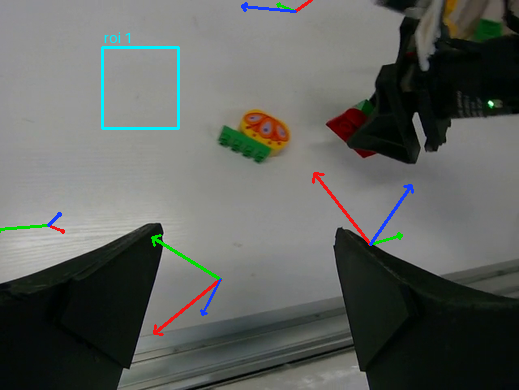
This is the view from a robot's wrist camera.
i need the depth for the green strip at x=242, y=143 37.9 cm
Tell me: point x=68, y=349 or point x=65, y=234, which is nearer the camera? point x=68, y=349
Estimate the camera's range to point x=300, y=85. 43.9 cm
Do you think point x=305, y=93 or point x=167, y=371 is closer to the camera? point x=167, y=371
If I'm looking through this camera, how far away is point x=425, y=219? 46.3 cm
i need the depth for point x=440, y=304 6.2 cm
